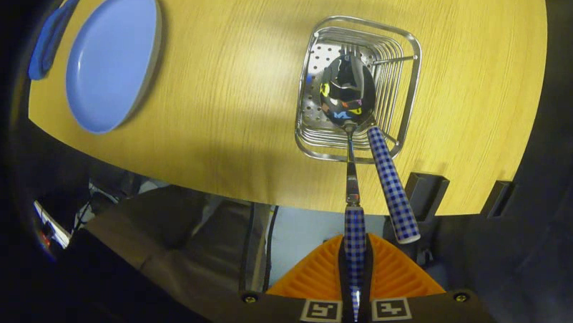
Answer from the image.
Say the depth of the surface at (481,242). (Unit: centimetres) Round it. 47
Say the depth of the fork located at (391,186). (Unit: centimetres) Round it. 13
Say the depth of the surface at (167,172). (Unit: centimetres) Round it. 28
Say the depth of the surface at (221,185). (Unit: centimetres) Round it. 29
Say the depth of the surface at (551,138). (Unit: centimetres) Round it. 27
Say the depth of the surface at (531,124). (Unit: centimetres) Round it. 21
